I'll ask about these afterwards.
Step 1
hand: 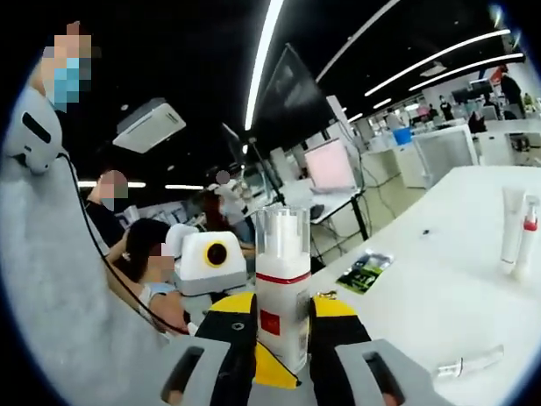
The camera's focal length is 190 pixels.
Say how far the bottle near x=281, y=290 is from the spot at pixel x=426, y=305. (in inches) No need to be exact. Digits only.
14
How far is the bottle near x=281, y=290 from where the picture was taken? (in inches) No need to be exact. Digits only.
4
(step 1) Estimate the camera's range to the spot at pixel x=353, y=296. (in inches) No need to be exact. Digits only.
15
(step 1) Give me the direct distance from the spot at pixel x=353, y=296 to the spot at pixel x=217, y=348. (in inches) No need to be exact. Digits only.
17
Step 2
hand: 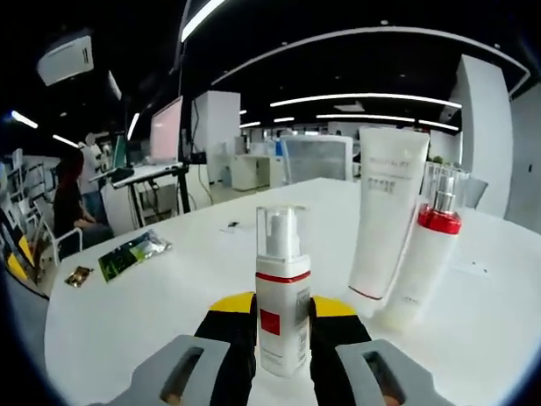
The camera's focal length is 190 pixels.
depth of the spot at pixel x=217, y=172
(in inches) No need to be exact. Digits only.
174
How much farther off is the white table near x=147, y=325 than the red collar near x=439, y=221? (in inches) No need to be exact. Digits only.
2
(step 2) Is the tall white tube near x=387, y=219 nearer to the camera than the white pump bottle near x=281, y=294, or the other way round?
white pump bottle
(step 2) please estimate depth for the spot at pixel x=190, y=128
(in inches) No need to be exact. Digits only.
173
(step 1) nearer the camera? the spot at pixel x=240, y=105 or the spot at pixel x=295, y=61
spot at pixel x=295, y=61
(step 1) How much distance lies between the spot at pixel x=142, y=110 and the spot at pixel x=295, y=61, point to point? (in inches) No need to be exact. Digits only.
89
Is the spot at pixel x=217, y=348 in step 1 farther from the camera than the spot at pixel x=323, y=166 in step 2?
No
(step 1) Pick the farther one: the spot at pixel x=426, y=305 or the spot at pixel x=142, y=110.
spot at pixel x=142, y=110
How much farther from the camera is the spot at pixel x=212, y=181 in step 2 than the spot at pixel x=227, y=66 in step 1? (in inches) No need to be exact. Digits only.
96
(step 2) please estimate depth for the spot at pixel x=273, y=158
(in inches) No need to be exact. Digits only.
115
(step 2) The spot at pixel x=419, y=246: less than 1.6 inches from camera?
No
